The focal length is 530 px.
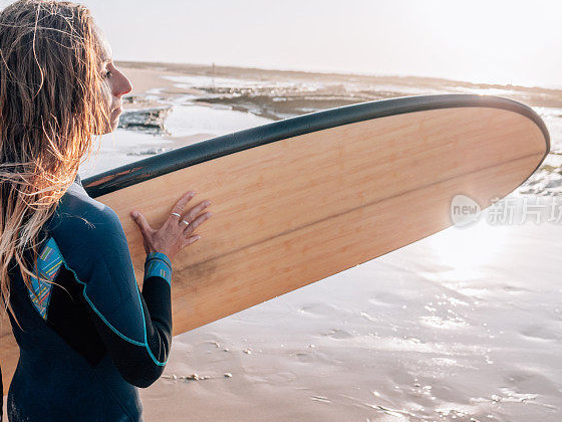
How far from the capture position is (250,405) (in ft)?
8.02

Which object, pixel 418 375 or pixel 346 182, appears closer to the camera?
pixel 346 182

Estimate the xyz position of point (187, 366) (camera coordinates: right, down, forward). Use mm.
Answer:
(-485, 799, 2736)

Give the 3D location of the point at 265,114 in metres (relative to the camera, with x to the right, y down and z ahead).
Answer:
(-0.51, -3.12, 17.11)

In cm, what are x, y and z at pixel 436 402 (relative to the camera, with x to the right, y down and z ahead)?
(71, 88, 246)

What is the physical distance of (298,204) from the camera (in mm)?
2146

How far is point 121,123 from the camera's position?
38.2 ft

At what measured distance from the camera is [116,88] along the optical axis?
1.18 metres

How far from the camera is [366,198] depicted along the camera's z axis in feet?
7.73

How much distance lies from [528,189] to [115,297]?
6926 mm

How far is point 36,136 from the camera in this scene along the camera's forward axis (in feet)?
3.20

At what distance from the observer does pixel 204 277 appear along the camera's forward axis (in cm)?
200

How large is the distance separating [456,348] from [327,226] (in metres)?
1.20

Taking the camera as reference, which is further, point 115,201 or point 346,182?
point 346,182

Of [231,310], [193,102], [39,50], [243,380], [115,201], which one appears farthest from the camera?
[193,102]

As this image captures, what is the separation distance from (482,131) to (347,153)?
867 mm

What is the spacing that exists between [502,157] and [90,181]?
2.11 m

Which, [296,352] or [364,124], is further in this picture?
[296,352]

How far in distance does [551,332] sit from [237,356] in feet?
6.06

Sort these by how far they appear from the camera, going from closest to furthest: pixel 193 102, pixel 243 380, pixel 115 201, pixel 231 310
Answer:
pixel 115 201 < pixel 231 310 < pixel 243 380 < pixel 193 102

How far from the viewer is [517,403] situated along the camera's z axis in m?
2.46

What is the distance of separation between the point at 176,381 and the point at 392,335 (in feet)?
4.13

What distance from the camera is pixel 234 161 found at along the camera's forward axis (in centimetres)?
188
